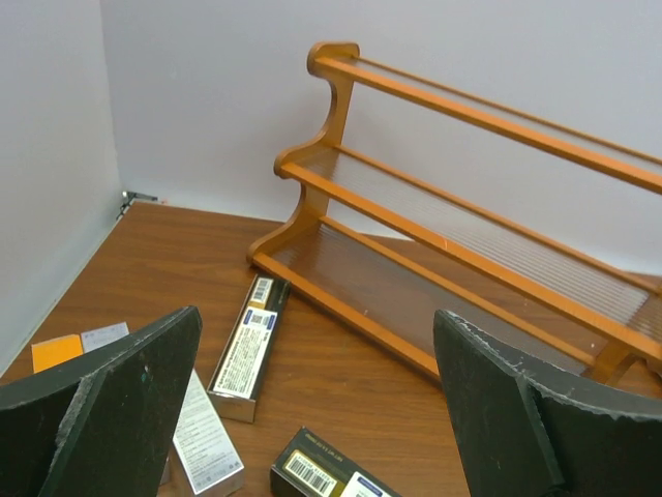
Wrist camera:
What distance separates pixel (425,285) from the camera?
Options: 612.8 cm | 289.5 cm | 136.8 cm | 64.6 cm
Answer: 64.6 cm
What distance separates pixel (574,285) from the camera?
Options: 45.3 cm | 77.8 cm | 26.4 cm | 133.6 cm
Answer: 45.3 cm
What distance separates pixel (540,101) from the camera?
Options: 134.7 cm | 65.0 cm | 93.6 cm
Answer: 65.0 cm
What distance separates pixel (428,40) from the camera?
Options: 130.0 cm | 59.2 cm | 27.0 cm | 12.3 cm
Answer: 59.2 cm
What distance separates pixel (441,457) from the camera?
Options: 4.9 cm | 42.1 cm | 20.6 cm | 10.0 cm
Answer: 42.1 cm
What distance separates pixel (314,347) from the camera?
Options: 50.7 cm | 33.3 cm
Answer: 50.7 cm
